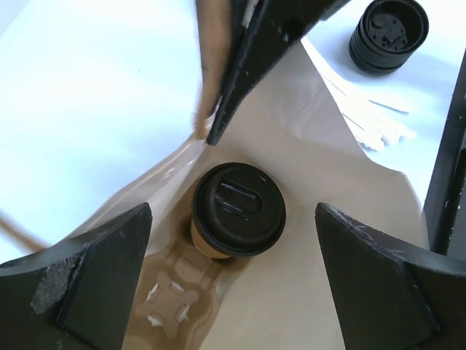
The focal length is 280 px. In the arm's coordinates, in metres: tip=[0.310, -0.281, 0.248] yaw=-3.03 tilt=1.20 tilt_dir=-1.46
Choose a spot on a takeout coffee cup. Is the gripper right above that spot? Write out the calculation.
Takeout coffee cup: pixel (238, 208)
Spot straight below the gripper: (234, 231)
Error right in the image: about 0.003 m
Error up in the image: about 0.021 m
Image right, in the arm's axes = (cos(yaw), sin(yaw)) = (cos(-3.03), sin(-3.03)) = (-0.994, -0.111)
Image up, in the arm's axes = (-sin(yaw), cos(yaw)) = (0.111, -0.994)
Move = error right * image right + error up * image up = 0.003 * (-0.994, -0.111) + 0.021 * (0.111, -0.994) = (-0.001, -0.021) m
Target = tip + move = (0.310, -0.281) + (-0.001, -0.021) = (0.309, -0.302) m
Distance to move = sqrt((-0.001)^2 + (-0.021)^2) = 0.021 m
Lined up (within 0.02 m)? 0.021 >= 0.02, so no
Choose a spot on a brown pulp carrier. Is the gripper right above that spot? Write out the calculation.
Brown pulp carrier: pixel (171, 292)
Spot straight below the gripper: (234, 231)
Error right in the image: about -0.079 m
Error up in the image: about -0.060 m
Image right, in the arm's axes = (cos(yaw), sin(yaw)) = (cos(-3.03), sin(-3.03)) = (-0.994, -0.111)
Image up, in the arm's axes = (-sin(yaw), cos(yaw)) = (0.111, -0.994)
Move = error right * image right + error up * image up = -0.079 * (-0.994, -0.111) + (-0.060) * (0.111, -0.994) = (0.072, 0.068) m
Target = tip + move = (0.310, -0.281) + (0.072, 0.068) = (0.382, -0.213) m
Distance to move = sqrt(0.072^2 + 0.068^2) = 0.099 m
Lined up (within 0.02 m)? 0.099 >= 0.02, so no
